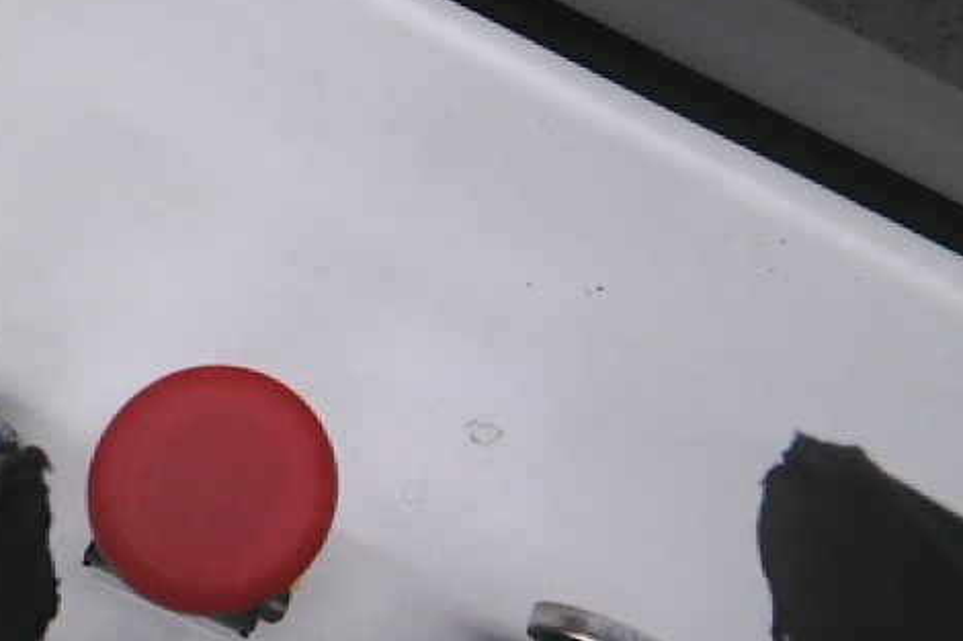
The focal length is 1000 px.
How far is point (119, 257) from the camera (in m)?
0.245
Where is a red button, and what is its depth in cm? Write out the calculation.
Pixel: (214, 474)
Edge pixels: (157, 600), (268, 378)
Apparent size = √((268 − 157)² + (600 − 378)²) = 248 px
Physical size ≈ 3.8 cm
Depth = focal length × physical size / apparent size = 1000 × 3.8 / 248 = 15.3 cm
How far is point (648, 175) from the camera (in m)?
0.289
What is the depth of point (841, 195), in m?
0.308
